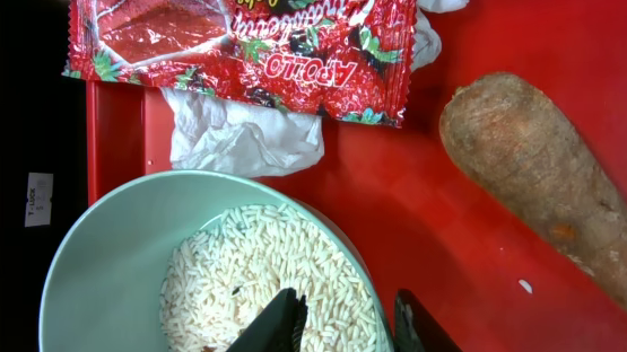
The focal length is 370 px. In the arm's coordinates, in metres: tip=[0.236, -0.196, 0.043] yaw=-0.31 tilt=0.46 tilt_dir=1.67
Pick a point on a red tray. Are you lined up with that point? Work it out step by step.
Red tray: at (600, 36)
Going straight down, the gripper lands at: (370, 261)
Gap right in the image ≈ 0.078 m
Gap up in the image ≈ 0.082 m
Image right, in the arm's axes = (cos(yaw), sin(yaw)) = (cos(-0.31), sin(-0.31)) = (0.952, -0.305)
Image up, in the arm's axes = (-sin(yaw), cos(yaw)) = (0.305, 0.952)
Move = gap right * image right + gap up * image up = 0.078 * (0.952, -0.305) + 0.082 * (0.305, 0.952) = (0.099, 0.054) m
Target = tip + move = (0.236, -0.196) + (0.099, 0.054) = (0.335, -0.142) m
Distance to move = sqrt(0.099^2 + 0.054^2) = 0.113 m
Lined up (within 0.02 m)? 0.113 >= 0.02, so no
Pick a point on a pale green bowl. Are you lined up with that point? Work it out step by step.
Pale green bowl: at (103, 342)
Going straight down, the gripper lands at: (370, 261)
Gap right in the image ≈ -0.090 m
Gap up in the image ≈ -0.027 m
Image right, in the arm's axes = (cos(yaw), sin(yaw)) = (cos(-0.31), sin(-0.31)) = (0.952, -0.305)
Image up, in the arm's axes = (-sin(yaw), cos(yaw)) = (0.305, 0.952)
Move = gap right * image right + gap up * image up = -0.090 * (0.952, -0.305) + (-0.027) * (0.305, 0.952) = (-0.094, 0.002) m
Target = tip + move = (0.236, -0.196) + (-0.094, 0.002) = (0.142, -0.194) m
Distance to move = sqrt((-0.094)^2 + 0.002^2) = 0.094 m
Lined up (within 0.02 m)? 0.094 >= 0.02, so no
